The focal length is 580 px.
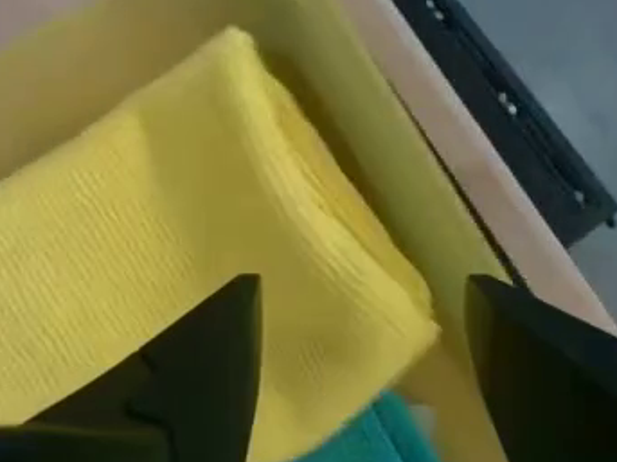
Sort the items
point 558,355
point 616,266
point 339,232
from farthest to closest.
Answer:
point 616,266, point 339,232, point 558,355

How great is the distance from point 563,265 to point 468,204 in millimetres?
37

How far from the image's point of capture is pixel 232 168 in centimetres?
14.9

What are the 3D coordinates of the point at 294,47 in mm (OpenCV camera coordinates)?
(-4, -54, 170)

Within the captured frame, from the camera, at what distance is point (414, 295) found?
0.153m

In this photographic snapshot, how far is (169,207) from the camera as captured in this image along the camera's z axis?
15.2 cm

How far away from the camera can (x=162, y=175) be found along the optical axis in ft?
0.498

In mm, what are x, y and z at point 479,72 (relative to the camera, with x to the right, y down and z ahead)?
(178, -165, 597)

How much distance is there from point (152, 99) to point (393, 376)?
94 millimetres

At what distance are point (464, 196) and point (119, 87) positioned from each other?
0.114 metres

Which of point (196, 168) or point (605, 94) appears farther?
point (605, 94)

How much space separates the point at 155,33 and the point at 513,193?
0.406 feet

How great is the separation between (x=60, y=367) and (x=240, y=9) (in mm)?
105

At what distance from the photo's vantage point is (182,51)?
0.531ft

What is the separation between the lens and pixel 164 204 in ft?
0.498

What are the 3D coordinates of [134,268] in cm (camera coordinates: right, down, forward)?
(-4.5, 0.9, 15.1)

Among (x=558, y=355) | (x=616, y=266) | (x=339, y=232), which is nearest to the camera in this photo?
(x=558, y=355)

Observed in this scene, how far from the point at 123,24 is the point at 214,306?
9.6 cm

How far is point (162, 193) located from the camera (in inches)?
5.98

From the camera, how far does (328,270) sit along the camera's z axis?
5.74 inches

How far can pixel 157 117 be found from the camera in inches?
5.98

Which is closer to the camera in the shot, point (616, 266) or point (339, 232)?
point (339, 232)

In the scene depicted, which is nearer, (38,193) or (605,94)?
(38,193)
